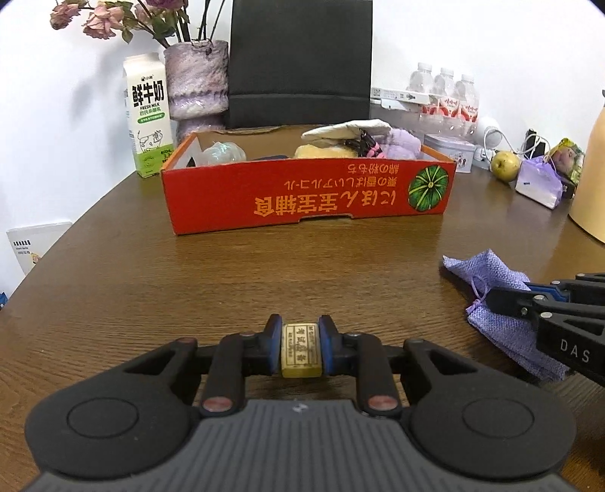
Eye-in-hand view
**If I'm looking through this camera, how far away is the small cream block at [301, 352]? Reply in plain English.**
I'd say 4.9 inches.

**Which of these is closer to the viewer: the spot at [77, 144] or the wooden table at [151, 288]? Reply in plain English.**
The wooden table at [151, 288], I think.

**Determine the additional camera distance of the spot at [315, 238] over the spot at [474, 310]. Reply in plain English.**
The gap is 3.6 inches.

**The spot at [304, 298] or the spot at [314, 174]: which one is nearer the camera? Reply in plain English.**
Going with the spot at [304, 298].

**Checking: how far is the spot at [145, 114] from my camera right now? Reply in plain English.**
The camera is 15.3 inches from the spot at [145, 114].

